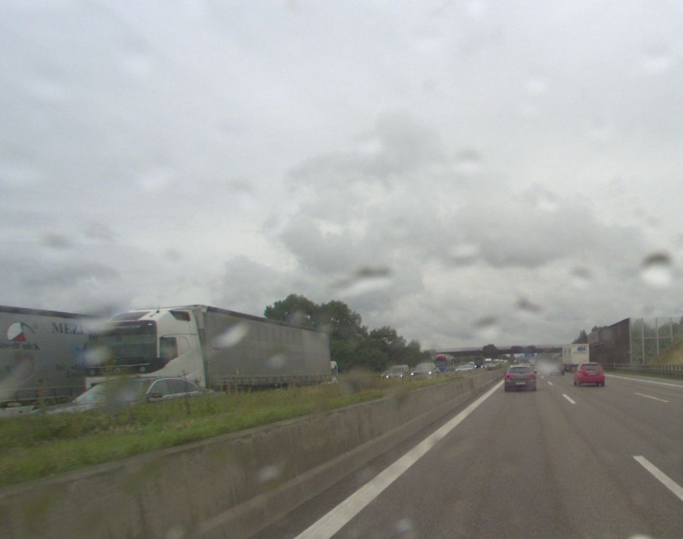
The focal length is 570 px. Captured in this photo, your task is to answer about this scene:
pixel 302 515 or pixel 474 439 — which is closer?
pixel 302 515

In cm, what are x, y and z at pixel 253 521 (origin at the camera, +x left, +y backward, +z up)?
(76, -541, -227)

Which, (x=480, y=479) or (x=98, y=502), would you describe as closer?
(x=98, y=502)

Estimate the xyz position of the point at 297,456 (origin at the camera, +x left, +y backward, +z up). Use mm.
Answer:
(460, -6692, -2087)

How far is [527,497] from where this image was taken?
5814mm

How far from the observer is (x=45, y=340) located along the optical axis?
22.9 meters

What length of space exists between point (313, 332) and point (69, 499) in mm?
30036

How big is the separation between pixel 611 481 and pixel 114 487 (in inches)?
209

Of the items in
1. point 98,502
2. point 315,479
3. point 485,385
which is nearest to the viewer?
point 98,502

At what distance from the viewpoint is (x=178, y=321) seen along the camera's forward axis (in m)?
22.2

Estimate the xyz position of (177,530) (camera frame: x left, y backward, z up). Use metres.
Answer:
(1.16, -4.57, -1.92)

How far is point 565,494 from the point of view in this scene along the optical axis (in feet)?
18.9

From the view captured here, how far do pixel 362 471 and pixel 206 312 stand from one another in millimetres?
16759

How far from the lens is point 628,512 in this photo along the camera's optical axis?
16.0ft

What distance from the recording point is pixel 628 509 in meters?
4.92

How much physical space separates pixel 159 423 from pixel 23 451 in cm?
150

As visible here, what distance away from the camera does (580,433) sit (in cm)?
1067

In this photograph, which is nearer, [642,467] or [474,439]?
[642,467]

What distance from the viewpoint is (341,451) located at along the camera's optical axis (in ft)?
26.5

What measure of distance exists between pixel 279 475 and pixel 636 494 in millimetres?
3909

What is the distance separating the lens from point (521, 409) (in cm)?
1745

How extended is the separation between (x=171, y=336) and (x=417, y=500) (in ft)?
54.1

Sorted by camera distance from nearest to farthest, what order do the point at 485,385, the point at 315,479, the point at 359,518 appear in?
the point at 359,518 < the point at 315,479 < the point at 485,385
